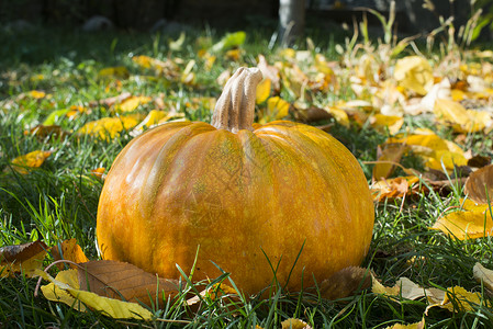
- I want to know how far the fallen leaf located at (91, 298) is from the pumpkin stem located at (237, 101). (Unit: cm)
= 25.2
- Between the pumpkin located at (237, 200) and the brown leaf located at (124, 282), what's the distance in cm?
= 12.0
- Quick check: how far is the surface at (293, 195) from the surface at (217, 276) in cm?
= 9.8
